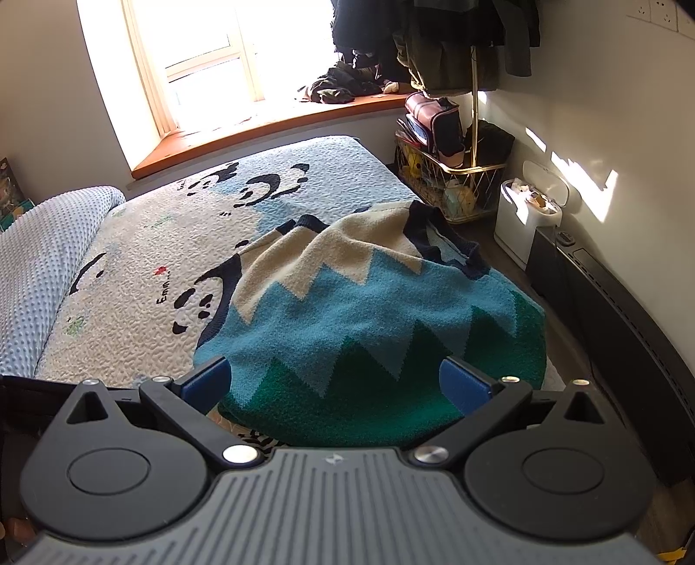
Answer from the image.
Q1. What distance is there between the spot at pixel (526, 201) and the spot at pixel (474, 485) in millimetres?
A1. about 1192mm

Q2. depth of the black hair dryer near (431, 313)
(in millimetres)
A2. No black hair dryer in view, so I can't say.

